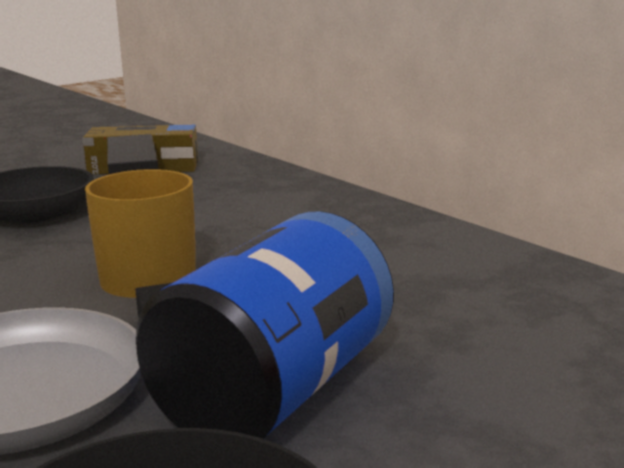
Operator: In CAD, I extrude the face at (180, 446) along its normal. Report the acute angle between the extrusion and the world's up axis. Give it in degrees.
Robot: 85
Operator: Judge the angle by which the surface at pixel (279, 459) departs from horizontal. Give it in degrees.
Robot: 85
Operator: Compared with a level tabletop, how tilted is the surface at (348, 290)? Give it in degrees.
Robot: 61
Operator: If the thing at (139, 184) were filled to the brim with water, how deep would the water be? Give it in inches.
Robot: 2
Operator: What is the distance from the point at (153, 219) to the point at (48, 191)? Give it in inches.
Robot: 9
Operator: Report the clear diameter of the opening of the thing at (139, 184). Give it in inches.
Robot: 2
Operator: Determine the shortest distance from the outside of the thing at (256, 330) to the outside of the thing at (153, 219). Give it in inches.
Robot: 3
